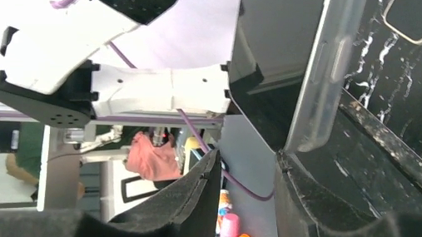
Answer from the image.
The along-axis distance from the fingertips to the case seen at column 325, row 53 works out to 12 millimeters.
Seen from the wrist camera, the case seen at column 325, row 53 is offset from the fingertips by 29 millimeters right.
